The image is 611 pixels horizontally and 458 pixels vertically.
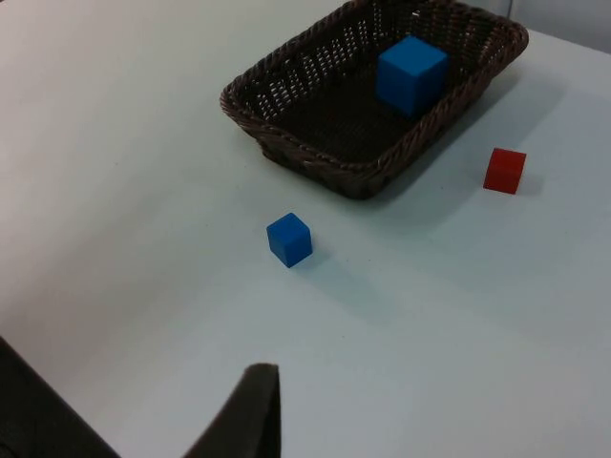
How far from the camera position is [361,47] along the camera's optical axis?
2.221 ft

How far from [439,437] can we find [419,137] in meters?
0.254

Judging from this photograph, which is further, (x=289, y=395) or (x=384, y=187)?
(x=384, y=187)

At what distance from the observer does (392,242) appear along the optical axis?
0.516 metres

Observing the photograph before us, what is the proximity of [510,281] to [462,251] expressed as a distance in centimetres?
4.7

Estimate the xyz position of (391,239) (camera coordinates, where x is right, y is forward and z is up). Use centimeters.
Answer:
(7.8, 51.9, 0.6)

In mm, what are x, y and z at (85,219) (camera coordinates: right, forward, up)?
(-209, 558, 24)

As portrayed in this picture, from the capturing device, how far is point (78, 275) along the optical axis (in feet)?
1.683

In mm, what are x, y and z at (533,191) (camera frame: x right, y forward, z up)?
(214, 547, 50)

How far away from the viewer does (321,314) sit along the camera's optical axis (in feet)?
1.541

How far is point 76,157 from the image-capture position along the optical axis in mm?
619

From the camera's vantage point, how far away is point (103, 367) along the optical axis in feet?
1.478

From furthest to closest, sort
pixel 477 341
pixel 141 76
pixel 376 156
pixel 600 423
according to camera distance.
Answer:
1. pixel 141 76
2. pixel 376 156
3. pixel 477 341
4. pixel 600 423

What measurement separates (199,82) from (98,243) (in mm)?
262

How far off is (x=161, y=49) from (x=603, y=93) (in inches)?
20.85

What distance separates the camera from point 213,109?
66.3cm

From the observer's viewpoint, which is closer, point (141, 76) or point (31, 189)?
point (31, 189)

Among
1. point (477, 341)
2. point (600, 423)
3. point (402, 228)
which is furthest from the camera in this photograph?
point (402, 228)

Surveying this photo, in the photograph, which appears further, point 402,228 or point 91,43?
point 91,43

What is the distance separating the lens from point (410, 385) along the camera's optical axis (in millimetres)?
424

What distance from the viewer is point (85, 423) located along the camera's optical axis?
0.420m

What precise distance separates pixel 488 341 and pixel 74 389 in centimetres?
31.4

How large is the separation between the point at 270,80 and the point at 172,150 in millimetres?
128
